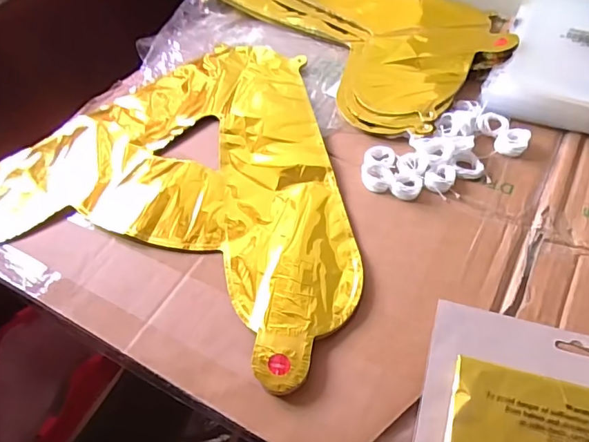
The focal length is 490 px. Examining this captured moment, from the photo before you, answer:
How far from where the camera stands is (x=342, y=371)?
35.4 centimetres

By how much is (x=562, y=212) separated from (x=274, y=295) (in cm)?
25.6

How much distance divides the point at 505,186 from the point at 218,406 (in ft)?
1.01

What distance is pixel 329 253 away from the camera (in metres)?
0.41

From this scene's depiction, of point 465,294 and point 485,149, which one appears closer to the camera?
point 465,294

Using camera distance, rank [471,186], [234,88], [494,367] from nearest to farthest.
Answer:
[494,367]
[471,186]
[234,88]

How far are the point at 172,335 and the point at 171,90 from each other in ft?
1.08

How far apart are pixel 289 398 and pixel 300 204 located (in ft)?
0.56

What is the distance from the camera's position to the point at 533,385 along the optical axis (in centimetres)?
32.3

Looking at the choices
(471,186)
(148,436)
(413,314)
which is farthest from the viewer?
(148,436)

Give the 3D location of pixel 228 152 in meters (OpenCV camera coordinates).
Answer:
(-0.066, -0.069, 0.498)

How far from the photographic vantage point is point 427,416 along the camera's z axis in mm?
321

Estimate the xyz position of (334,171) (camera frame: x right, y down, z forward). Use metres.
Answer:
(0.038, -0.047, 0.466)

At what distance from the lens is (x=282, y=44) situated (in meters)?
0.63

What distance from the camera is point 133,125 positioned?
0.58 meters

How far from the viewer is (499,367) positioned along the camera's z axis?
0.33 meters

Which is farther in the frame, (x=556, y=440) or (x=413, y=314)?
(x=413, y=314)

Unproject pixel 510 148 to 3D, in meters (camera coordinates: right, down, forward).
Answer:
(0.206, -0.070, 0.466)

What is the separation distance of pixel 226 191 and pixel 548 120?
32.2 cm

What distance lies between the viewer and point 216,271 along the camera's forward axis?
0.41 m

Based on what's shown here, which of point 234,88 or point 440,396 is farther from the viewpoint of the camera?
point 234,88

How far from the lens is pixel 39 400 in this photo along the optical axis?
0.97 metres

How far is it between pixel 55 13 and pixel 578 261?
94.1cm
